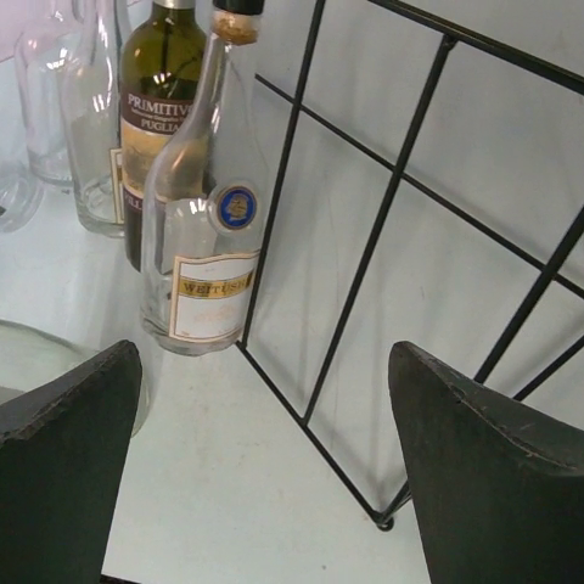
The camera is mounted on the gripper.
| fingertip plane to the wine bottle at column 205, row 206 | 17 centimetres |
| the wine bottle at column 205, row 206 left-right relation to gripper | Left |
